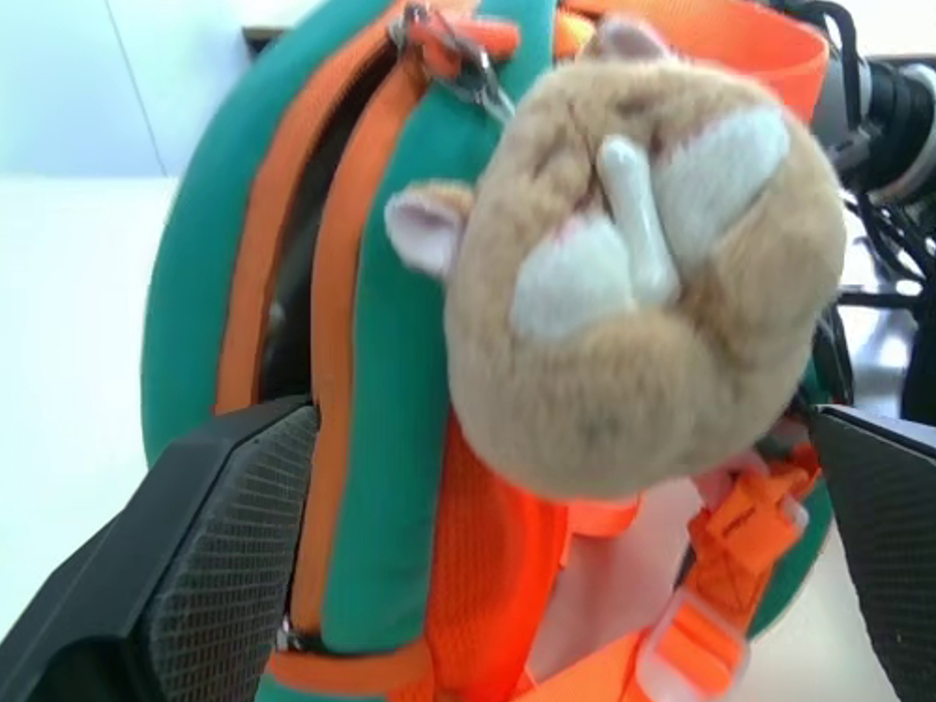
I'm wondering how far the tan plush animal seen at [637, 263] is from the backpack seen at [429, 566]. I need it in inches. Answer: 3.6 inches.
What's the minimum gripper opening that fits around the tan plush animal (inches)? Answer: 2.8 inches.
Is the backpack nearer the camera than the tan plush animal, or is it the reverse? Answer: The tan plush animal.
